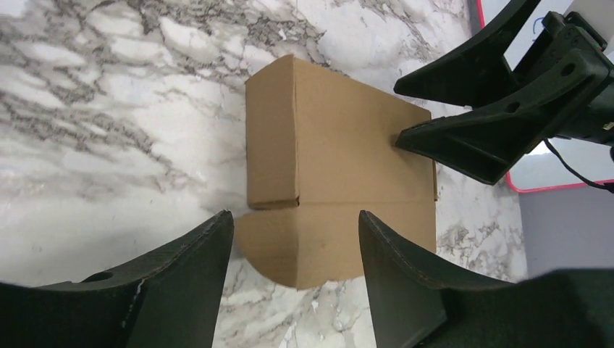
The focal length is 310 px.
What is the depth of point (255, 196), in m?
0.210
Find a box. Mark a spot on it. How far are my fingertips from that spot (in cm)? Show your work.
Where the fingertips would meet: at (294, 217), depth ≈ 14.9 cm
Box: at (329, 170), depth ≈ 20.4 cm
Forward = object depth - fingertip depth = 20.4 - 14.9 = 5.5 cm
Right of the fingertips ≈ 2.0 cm
Down from the fingertips ≈ -2.3 cm
Total distance = √(forward² + right² + down²) = √(5.5² + 2.0² + (-2.3)²) = 6.3 cm
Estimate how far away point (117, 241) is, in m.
0.164
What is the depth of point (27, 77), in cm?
14.7
